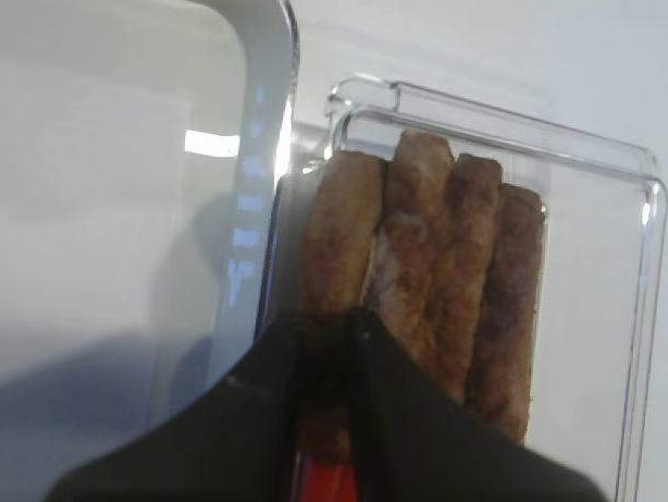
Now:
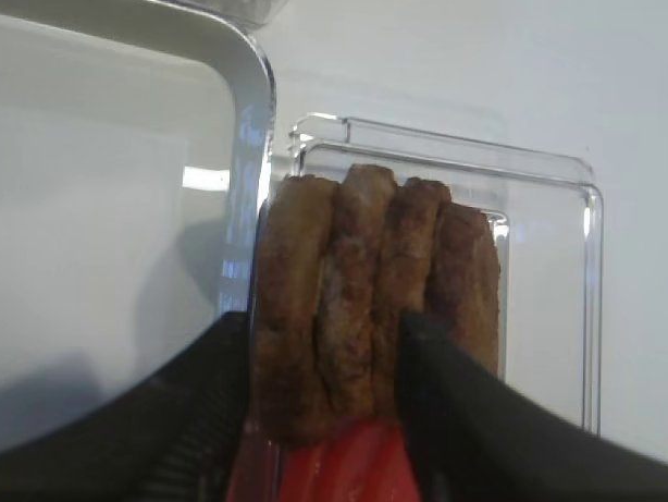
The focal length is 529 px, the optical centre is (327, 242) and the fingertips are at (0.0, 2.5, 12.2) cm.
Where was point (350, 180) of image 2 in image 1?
[405, 147]
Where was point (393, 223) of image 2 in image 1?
[451, 203]
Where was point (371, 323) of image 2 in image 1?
[424, 320]
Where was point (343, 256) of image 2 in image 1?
[400, 237]
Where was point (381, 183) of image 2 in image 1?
[441, 153]
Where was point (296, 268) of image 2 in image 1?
[349, 253]
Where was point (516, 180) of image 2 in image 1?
[565, 166]
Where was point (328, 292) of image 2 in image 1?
[380, 279]
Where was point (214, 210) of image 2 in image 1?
[222, 183]
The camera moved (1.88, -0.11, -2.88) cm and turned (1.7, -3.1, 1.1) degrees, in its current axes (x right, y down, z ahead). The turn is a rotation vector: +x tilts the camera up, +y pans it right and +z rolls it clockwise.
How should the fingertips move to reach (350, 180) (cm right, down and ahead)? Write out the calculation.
In image 1: (405, 147)
Lens distortion: small
Without the rotation = (405, 147) rotated by (-1.7, 3.1, -1.1) degrees = (432, 161)
Parallax in x = 432 − 350 = 82 px
Pixels from centre = 432 − 327 = 105 px
Depth = (focal length × move right − pixels from centre × move ahead) / parallax = (529 × 1.88 − 105 × (-2.88)) / 82 = (994.52 − (-302.4)) / 82 = 1296.92 / 82 = 15.8 cm
Right of the camera = (x − centre x) × depth / focal length = (350 − 327) × 15.8 / 529 = 0.7 cm
Down from the camera = (y − centre y) × depth / focal length = (180 − 242) × 15.8 / 529 = -1.9 cm
From the fingertips = (right, down, depth) − fingertips = (0.7, -1.9, 15.8) − (0.0, 2.5, 12.2) = (0.7, -4.4, 3.6) cm
Would the fingertips close on that exact spot? no
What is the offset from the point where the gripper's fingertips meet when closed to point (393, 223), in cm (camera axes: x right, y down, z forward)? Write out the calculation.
In image 1: (451, 203)
Lens distortion: small
Without the rotation = (451, 203) rotated by (-1.7, 3.1, -1.1) degrees = (481, 216)
Parallax in x = 481 − 393 = 88 px
Pixels from centre = 481 − 327 = 154 px
Depth = (focal length × move right − pixels from centre × move ahead) / parallax = (529 × 1.88 − 154 × (-2.88)) / 88 = (994.52 − (-443.52)) / 88 = 1438.04 / 88 = 16.3 cm
Right of the camera = (x − centre x) × depth / focal length = (393 − 327) × 16.3 / 529 = 2.0 cm
Down from the camera = (y − centre y) × depth / focal length = (223 − 242) × 16.3 / 529 = -0.6 cm
From the fingertips = (right, down, depth) − fingertips = (2.0, -0.6, 16.3) − (0.0, 2.5, 12.2) = (2.0, -3.1, 4.1) cm
Would the fingertips close on that exact spot? no
